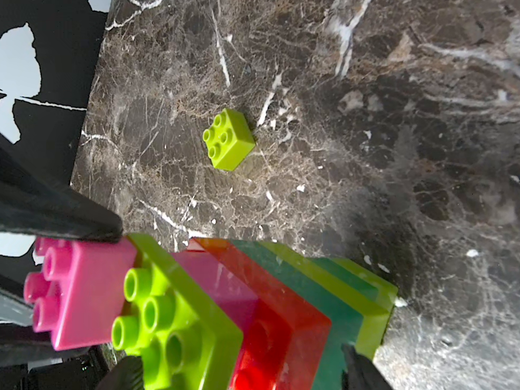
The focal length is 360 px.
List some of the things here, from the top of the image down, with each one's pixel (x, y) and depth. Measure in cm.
1. lime green toy brick: [229, 139]; 26.5 cm
2. lime green toy brick: [383, 293]; 16.8 cm
3. lime green toy brick: [375, 317]; 14.0 cm

